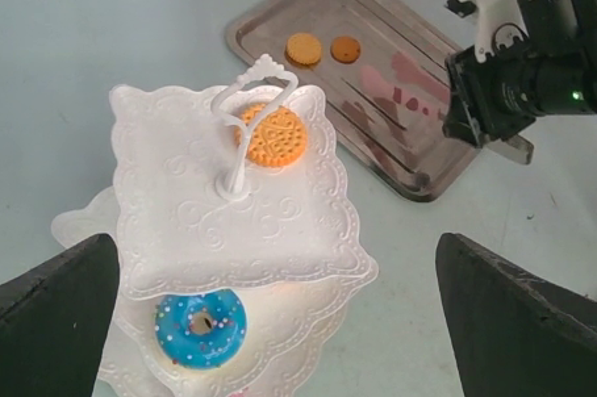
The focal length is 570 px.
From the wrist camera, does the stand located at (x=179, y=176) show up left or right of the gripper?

left

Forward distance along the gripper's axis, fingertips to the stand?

roughly 145 mm

